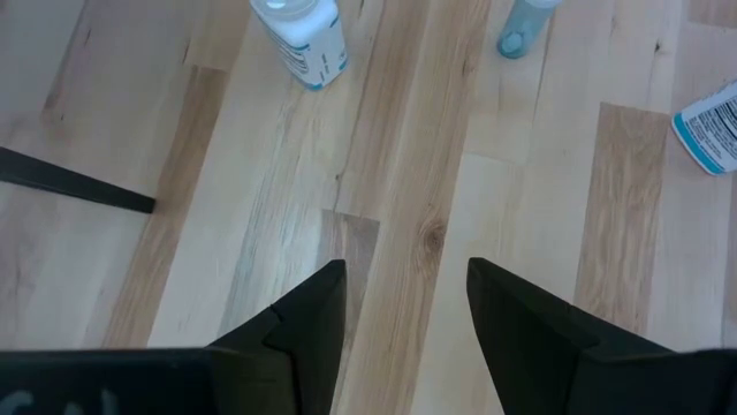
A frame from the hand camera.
(1) How far is pixel x=251, y=239 from where the picture was taken? (Unit: inches) Number only.
Solution: 9.9
(2) How far back from the lens is pixel x=435, y=231? (Unit: inches) Number only.
Solution: 9.7
(3) quick check: pixel x=237, y=340 or pixel x=583, y=276 closer to cam?
Solution: pixel x=237, y=340
(4) What's the z-distance of pixel x=328, y=380 from the camera? (Unit: inches) Number only.
Solution: 3.2
(5) Find the distance between pixel x=435, y=231 and pixel x=328, y=380. (Unit: inches) Number only.
Solution: 6.8
